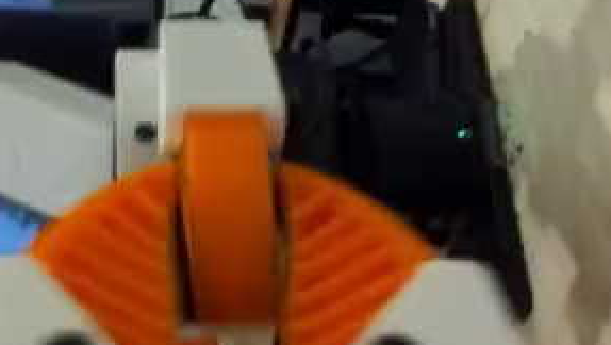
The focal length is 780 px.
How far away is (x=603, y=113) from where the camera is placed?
343 millimetres

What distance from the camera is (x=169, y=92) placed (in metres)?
0.230

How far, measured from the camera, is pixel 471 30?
46.6 cm

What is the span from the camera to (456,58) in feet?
1.552

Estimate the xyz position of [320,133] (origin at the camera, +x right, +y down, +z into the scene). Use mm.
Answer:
(6, -19, 370)

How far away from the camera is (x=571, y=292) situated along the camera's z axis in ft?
1.200

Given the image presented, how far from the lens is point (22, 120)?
0.310 metres

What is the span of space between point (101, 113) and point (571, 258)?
0.217m

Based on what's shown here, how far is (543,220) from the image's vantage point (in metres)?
0.392

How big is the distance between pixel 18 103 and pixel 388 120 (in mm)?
208

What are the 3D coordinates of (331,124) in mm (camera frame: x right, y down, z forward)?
(11, -23, 380)

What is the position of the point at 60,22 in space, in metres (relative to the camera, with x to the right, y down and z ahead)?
(-0.111, -0.068, 0.340)

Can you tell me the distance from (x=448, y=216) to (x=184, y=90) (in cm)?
26.3

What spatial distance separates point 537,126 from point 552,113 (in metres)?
0.016

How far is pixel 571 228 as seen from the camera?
0.367 metres

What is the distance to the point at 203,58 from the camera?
246 mm
